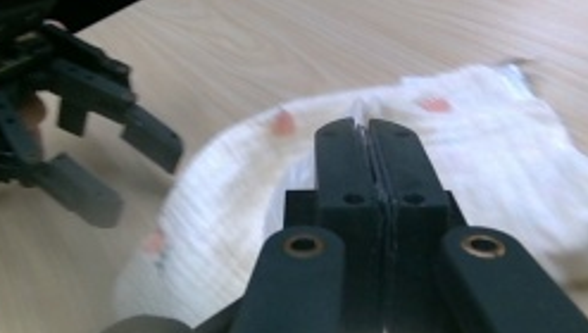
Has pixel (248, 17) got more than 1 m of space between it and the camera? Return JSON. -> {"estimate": false}
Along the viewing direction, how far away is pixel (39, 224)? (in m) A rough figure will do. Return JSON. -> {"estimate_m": 0.33}
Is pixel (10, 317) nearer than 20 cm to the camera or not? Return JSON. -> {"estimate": false}
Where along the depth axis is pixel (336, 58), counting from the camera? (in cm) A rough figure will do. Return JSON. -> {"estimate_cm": 38}
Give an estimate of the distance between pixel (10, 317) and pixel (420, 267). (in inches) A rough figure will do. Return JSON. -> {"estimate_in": 11}
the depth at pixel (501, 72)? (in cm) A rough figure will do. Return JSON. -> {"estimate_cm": 30}
